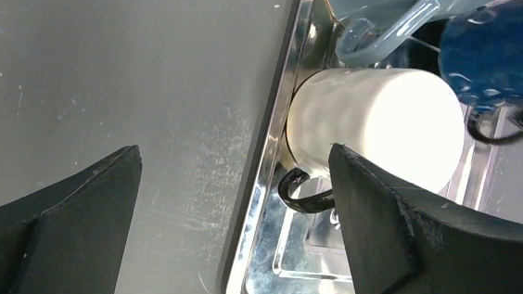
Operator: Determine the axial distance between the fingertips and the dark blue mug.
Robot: 11.7 cm.
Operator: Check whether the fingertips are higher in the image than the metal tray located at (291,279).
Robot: Yes.
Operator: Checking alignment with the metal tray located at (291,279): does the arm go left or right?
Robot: Right.
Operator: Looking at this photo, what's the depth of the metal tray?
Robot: 29.2 cm.
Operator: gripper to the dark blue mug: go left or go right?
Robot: Right.
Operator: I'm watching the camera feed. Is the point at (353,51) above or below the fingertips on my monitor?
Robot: Above.
